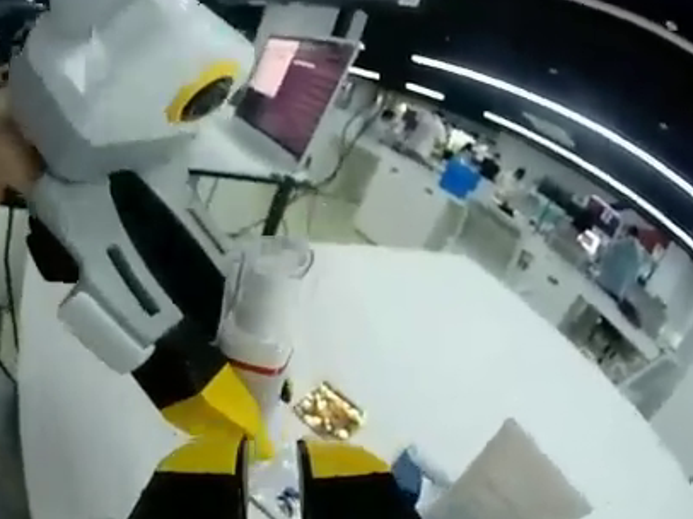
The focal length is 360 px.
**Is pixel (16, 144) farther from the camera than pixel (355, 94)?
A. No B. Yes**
A.

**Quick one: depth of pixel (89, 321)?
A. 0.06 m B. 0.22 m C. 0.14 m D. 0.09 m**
D.

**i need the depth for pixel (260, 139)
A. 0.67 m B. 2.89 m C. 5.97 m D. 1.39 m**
A.

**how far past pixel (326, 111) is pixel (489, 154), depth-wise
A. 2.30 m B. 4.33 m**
B.

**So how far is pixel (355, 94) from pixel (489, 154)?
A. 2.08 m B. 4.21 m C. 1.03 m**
A.

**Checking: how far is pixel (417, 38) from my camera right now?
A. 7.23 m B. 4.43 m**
B.

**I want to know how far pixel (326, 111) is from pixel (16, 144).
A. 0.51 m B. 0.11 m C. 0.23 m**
A.

